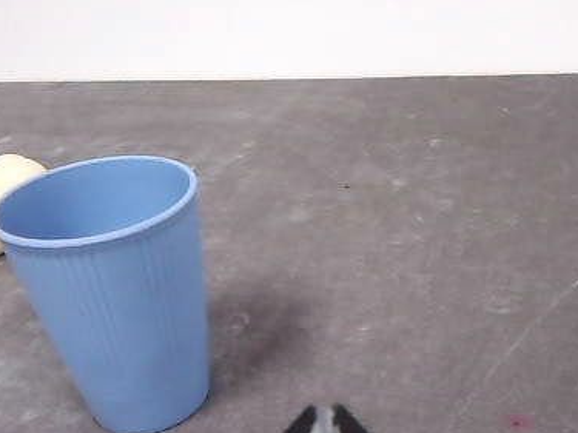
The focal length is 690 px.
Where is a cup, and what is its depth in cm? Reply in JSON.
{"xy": [122, 307], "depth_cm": 27.2}
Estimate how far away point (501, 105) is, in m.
0.638
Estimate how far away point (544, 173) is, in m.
0.509
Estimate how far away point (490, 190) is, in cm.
49.5
